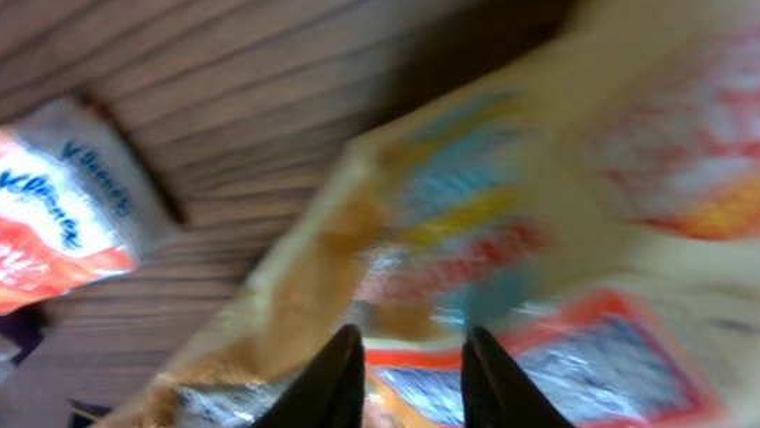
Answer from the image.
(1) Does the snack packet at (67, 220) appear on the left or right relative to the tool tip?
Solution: Left.
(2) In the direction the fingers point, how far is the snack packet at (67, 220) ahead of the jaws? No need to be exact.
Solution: 4 centimeters.
